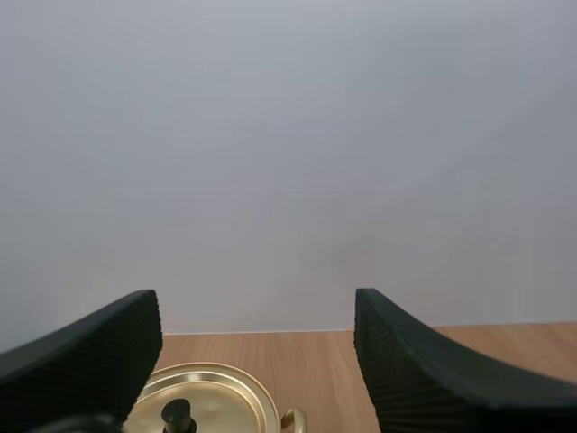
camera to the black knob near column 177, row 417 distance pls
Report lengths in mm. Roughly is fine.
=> 274 mm or so.
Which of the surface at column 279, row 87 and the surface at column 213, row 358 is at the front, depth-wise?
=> The surface at column 279, row 87.
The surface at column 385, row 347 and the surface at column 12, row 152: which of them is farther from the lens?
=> The surface at column 12, row 152 is the more distant one.
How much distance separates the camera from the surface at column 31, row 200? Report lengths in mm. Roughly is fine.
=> About 454 mm.
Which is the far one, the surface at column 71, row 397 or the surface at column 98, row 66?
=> The surface at column 98, row 66 is further away.
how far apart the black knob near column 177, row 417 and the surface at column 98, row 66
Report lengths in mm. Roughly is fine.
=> My estimate is 378 mm.
